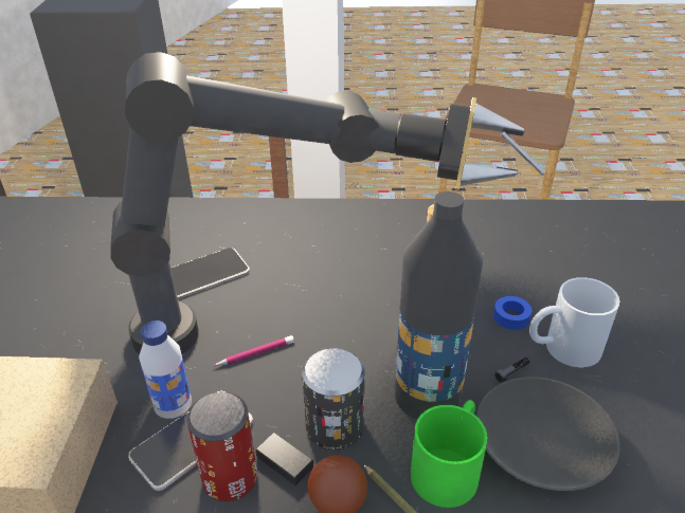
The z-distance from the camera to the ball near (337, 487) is 70.8 centimeters.
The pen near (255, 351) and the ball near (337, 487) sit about 28.1 centimeters from each other.
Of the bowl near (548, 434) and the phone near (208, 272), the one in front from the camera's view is the bowl.
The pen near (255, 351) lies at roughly 93.7 centimeters from the camera.
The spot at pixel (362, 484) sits 72.3 centimeters from the camera.
